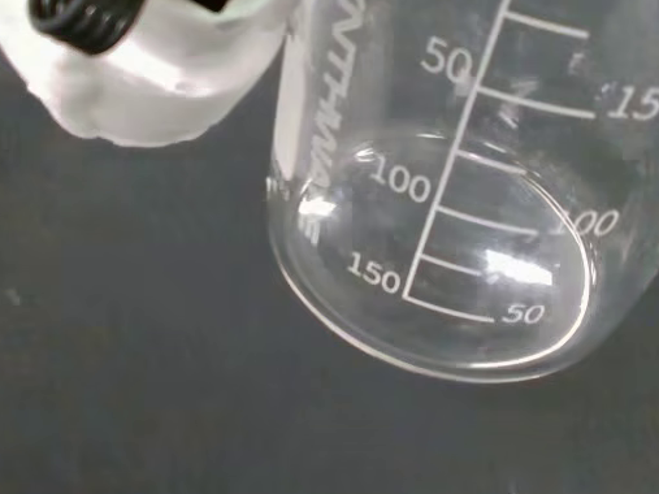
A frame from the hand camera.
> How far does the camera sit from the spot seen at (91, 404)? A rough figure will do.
0.23 metres.
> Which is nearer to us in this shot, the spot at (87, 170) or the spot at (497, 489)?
The spot at (497, 489).
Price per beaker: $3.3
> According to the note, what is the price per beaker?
$3.3
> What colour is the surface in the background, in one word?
Grey
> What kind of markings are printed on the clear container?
It has white graduation lines with numbers such as 50, 100 and 150.
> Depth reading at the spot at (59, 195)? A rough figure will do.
0.30 metres.
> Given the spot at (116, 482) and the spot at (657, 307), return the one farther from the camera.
The spot at (657, 307).
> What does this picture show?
A clear glass beaker with white markings is seen up close against a dark grey surface, with a white object and a black coil at the upper left.
